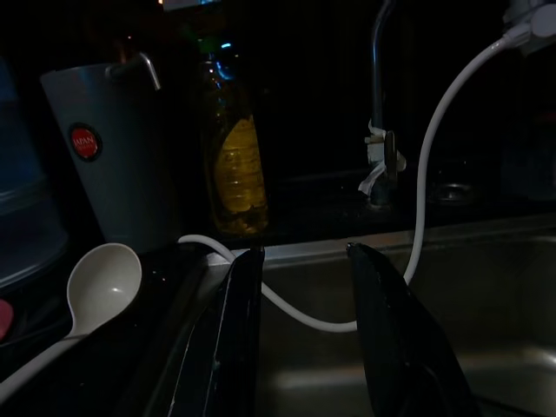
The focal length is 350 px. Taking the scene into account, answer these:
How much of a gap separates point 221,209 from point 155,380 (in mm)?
254

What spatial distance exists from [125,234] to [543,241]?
0.51 m

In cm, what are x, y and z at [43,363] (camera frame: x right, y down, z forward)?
(-17.9, 12.3, 26.0)

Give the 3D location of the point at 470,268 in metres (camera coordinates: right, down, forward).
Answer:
(0.238, 0.086, 0.437)

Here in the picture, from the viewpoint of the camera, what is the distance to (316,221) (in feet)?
1.61

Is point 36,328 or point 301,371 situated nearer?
point 36,328

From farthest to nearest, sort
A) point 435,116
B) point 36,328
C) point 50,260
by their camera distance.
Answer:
point 50,260 → point 435,116 → point 36,328

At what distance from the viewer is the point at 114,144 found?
1.348 ft

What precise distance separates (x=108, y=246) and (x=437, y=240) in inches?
14.95

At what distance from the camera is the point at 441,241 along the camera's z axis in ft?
1.44

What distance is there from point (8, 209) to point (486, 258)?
575 millimetres

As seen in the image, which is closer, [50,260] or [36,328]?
[36,328]

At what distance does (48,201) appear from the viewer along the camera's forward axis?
46.2 centimetres

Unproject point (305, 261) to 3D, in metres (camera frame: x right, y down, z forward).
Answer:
(0.032, 0.078, 0.451)

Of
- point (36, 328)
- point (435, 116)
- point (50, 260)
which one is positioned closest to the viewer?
point (36, 328)

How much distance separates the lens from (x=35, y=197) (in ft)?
1.42

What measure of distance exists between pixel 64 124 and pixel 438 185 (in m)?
0.49

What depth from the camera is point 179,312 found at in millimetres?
363

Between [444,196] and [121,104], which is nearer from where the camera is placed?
[121,104]

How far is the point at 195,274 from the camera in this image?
433 millimetres

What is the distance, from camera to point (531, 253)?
0.42 meters

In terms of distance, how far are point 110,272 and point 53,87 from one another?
228mm

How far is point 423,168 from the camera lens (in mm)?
418
